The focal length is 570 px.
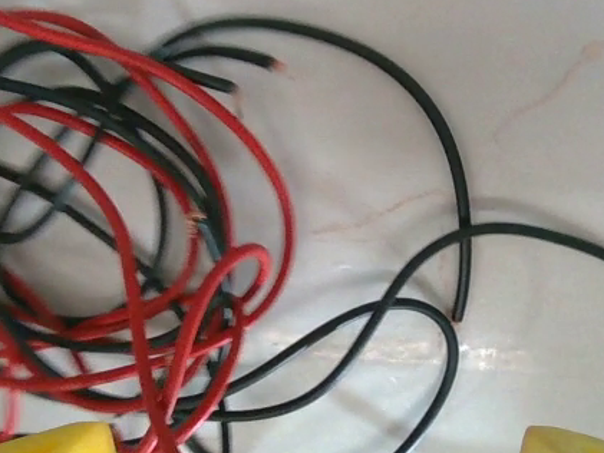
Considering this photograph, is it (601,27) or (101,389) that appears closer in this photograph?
(601,27)

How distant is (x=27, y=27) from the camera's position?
0.144 metres

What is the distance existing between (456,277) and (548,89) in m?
0.053

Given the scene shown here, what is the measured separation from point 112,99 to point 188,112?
2.1cm

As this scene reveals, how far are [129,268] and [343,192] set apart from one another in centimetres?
6.3

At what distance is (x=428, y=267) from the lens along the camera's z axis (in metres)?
0.155

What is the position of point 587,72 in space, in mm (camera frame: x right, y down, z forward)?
(69, -37, 135)

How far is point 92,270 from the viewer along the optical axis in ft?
0.569

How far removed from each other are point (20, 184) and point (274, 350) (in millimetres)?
90

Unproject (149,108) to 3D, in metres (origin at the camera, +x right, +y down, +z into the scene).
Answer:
(-0.042, -0.032, 0.156)

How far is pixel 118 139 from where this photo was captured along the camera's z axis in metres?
0.155

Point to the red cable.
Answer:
[112, 208]

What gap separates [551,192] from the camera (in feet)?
0.472

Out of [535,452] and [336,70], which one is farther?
[336,70]

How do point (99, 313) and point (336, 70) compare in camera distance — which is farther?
point (99, 313)

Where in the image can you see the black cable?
(439, 122)

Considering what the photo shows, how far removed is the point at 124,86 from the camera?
0.153 metres

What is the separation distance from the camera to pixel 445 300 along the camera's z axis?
0.156 metres

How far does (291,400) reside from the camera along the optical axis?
17.0cm
